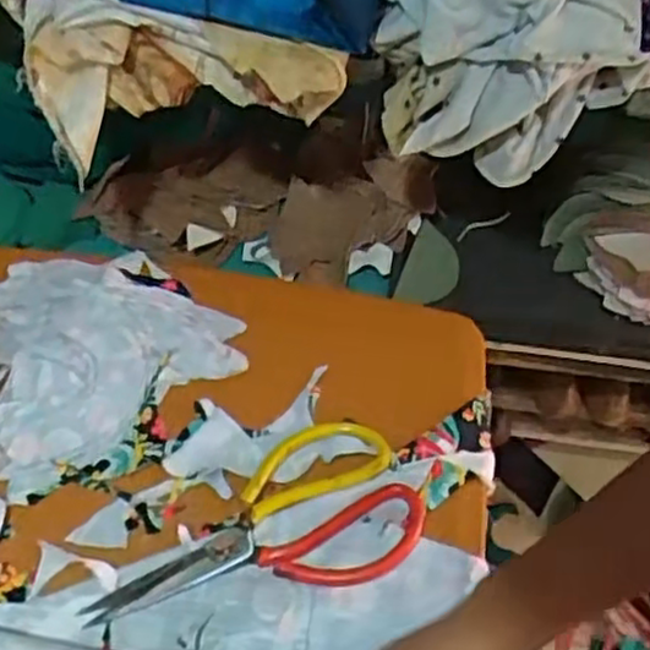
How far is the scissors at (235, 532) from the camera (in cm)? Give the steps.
Opposite edges: (82, 608), (407, 558)
Physical span across the view ≈ 21.3 cm
Apparent span = √((407 - 82)² + (608 - 558)²) = 329 px
Focal length ≈ 830 px
Depth = focal length · physical span / apparent span = 830 · 21.3 / 329 = 53.7 cm
